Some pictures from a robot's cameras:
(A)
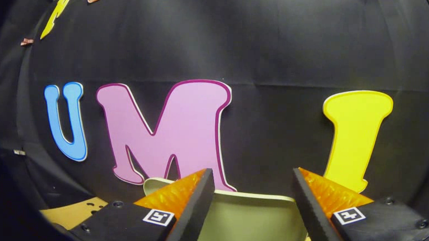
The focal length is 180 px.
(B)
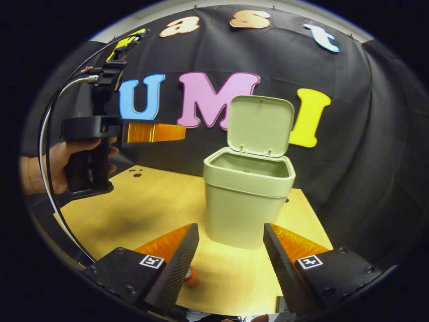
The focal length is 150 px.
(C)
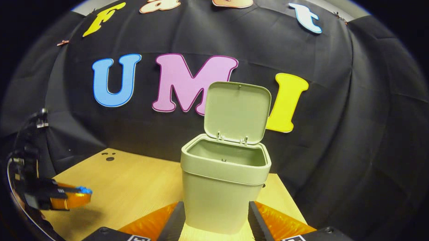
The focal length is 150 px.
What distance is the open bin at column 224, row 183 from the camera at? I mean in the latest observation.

28.7 centimetres.

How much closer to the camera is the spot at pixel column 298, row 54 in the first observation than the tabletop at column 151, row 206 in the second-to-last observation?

29.4 centimetres.

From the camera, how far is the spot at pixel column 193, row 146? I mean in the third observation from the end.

34.1 centimetres.

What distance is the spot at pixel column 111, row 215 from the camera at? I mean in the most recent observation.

30.6 centimetres.

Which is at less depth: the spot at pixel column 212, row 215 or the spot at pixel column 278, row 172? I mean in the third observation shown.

The spot at pixel column 212, row 215.

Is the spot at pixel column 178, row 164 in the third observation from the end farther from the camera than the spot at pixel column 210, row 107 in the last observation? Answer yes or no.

No.

